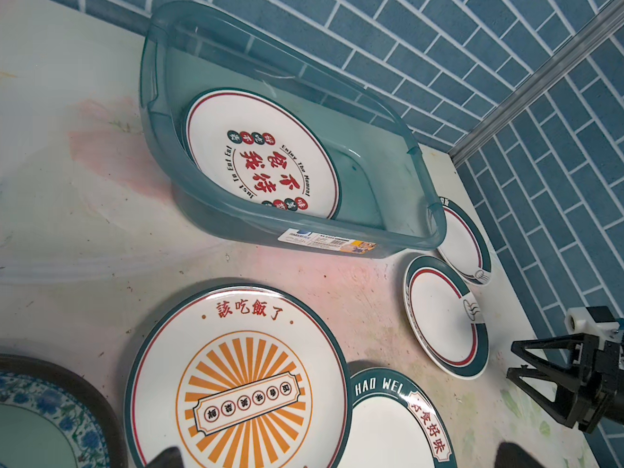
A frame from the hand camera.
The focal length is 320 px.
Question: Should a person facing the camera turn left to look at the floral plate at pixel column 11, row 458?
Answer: no

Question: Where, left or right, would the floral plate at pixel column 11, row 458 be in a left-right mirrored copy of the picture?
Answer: right

